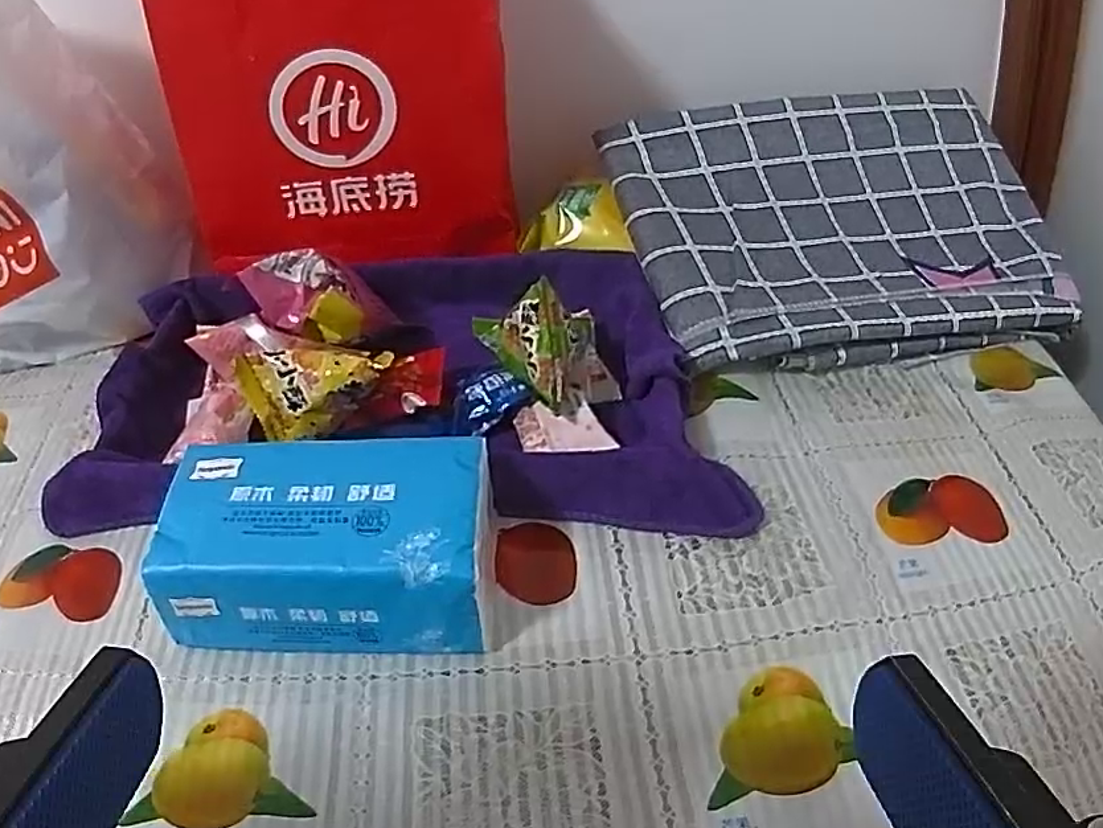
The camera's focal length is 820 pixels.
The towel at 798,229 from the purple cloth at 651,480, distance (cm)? 26.3 cm
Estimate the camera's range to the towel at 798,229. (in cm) Somewhere near 54.9 cm.
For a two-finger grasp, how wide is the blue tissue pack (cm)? 9.8 cm wide.
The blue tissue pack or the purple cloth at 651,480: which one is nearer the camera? The blue tissue pack is closest.
